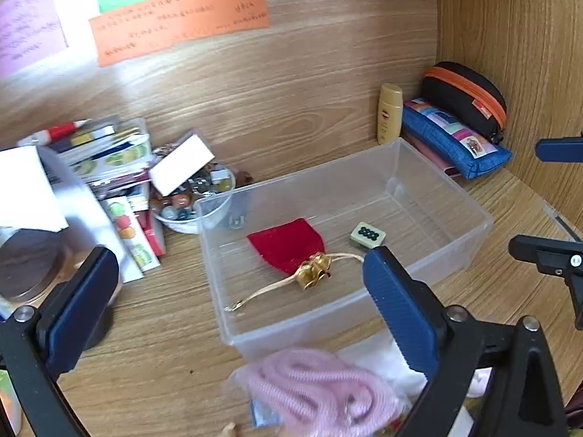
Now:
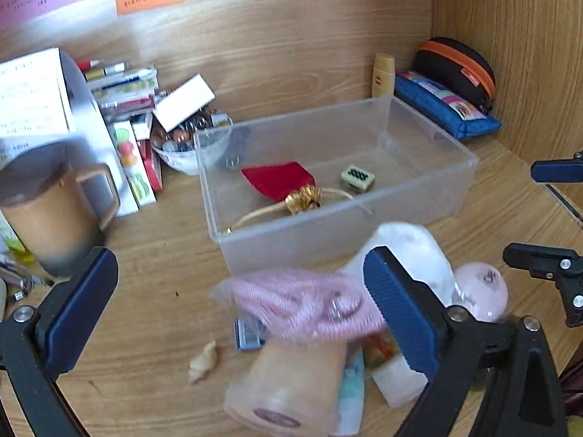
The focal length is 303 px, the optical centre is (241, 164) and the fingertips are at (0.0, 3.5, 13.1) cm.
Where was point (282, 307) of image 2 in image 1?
[298, 409]
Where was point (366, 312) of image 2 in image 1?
[378, 408]
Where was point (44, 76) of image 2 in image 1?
[22, 172]
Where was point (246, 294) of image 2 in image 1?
[261, 389]
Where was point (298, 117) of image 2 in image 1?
[303, 175]
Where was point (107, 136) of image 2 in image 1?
[102, 212]
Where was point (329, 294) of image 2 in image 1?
[343, 399]
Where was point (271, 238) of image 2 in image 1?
[282, 335]
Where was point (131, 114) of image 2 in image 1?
[125, 187]
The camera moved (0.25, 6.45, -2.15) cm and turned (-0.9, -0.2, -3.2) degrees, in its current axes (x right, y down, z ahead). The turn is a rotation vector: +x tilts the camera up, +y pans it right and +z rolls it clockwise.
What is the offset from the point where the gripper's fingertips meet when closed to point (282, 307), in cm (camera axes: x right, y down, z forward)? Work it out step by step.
In image 1: (298, 409)
Lens distortion: too large to triangulate
Estimated depth ≈ 14.6 cm
Right of the camera ≈ 2.2 cm
Down from the camera ≈ 7.5 cm
Offset = (right, down, depth) - fingertips = (2.2, 7.5, 14.6) - (0.0, 3.5, 13.1) = (2.2, 4.0, 1.5) cm
Would the fingertips close on that exact spot? no
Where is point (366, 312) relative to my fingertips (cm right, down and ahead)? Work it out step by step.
In image 1: (378, 408)
Lens distortion: too large to triangulate
Estimated depth ≈ 14.1 cm
Right of the camera ≈ 6.8 cm
Down from the camera ≈ 8.1 cm
Offset = (right, down, depth) - fingertips = (6.8, 8.1, 14.1) - (0.0, 3.5, 13.1) = (6.8, 4.6, 1.0) cm
Would the fingertips close on that exact spot? no
